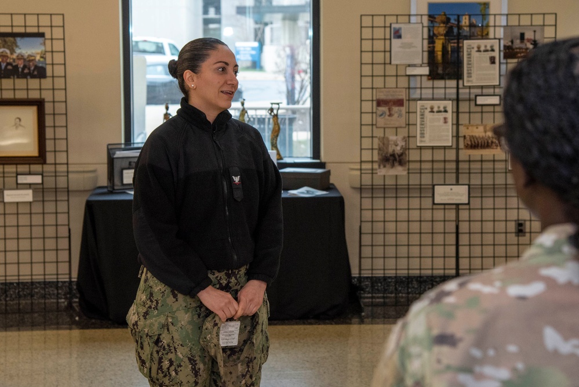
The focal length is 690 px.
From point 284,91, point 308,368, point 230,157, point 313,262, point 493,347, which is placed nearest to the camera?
point 493,347

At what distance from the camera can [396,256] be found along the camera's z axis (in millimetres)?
4871

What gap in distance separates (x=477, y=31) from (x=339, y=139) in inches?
47.4

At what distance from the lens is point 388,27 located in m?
4.74

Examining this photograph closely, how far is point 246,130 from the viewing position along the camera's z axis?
217 cm

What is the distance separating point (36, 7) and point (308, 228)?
95.2 inches

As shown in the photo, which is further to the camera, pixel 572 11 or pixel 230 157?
pixel 572 11

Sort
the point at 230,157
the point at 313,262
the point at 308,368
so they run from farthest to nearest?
the point at 313,262 → the point at 308,368 → the point at 230,157

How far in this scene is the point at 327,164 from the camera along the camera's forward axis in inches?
194

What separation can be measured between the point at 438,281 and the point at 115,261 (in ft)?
7.45

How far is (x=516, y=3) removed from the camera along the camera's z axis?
479 cm

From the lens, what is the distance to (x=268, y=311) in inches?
88.0

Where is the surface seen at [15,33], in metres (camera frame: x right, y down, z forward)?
(-1.84, -1.07, 4.59)

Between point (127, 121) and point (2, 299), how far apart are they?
1522 millimetres

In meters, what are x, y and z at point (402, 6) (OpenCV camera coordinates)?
(0.79, -1.31, 4.79)

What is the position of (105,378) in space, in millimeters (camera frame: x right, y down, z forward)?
(-929, 932, 3455)

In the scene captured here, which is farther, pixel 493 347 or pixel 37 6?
pixel 37 6

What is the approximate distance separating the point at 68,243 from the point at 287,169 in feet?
5.24

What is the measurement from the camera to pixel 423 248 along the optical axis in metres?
4.95

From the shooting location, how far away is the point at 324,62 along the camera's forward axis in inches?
190

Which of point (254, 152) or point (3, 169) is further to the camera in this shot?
point (3, 169)

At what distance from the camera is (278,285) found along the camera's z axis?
14.1 ft

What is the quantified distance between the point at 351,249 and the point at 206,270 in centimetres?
304
